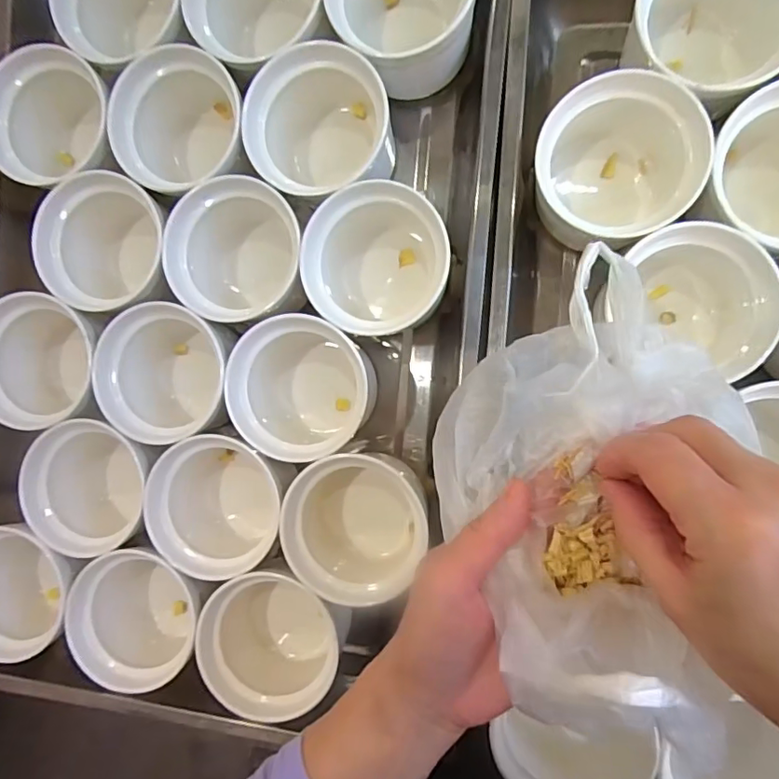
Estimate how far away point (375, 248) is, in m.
0.341
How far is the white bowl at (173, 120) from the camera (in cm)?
40.0
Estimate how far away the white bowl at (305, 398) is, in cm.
38.6
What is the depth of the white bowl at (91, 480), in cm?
41.3
